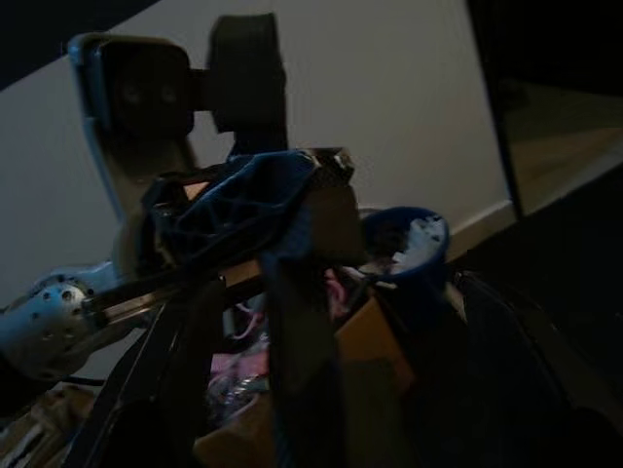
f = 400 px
Comparing pixel (390, 267) and pixel (19, 340), the more distant object is pixel (390, 267).
Comparing pixel (482, 329) and pixel (575, 359), the more distant object is pixel (482, 329).
Looking through the camera, pixel (205, 347) is about 90 millimeters away.
Pixel (543, 380) lies at roughly 70 millimeters from the camera.
Pixel (549, 352) is at a depth of 72 millimeters.
